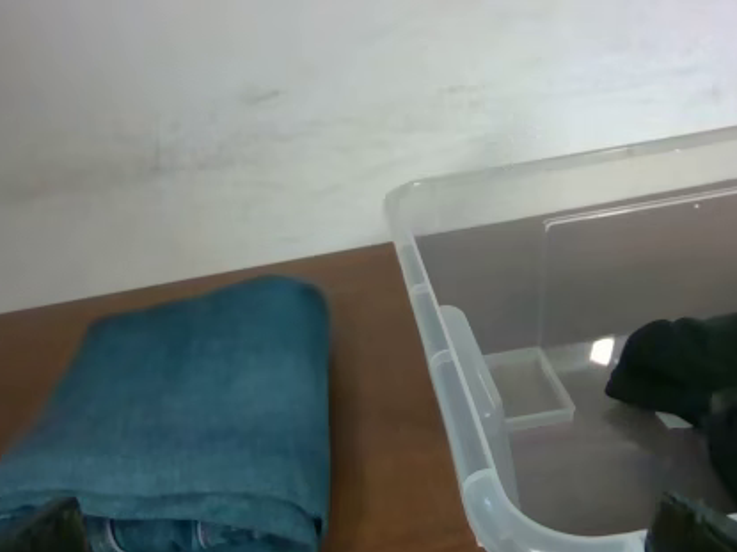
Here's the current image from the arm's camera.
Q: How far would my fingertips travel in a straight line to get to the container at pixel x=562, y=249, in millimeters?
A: 314 millimeters
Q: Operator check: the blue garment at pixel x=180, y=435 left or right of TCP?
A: left
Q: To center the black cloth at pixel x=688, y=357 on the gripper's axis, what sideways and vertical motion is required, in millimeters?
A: right 174 millimeters, down 85 millimeters
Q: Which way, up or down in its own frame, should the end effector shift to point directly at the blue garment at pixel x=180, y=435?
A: down
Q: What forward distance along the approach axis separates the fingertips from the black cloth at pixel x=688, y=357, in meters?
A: 0.204 meters
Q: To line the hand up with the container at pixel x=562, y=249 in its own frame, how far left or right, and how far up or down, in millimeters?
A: right 122 millimeters, down 50 millimeters
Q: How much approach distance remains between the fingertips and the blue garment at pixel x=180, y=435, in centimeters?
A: 18.6 centimeters
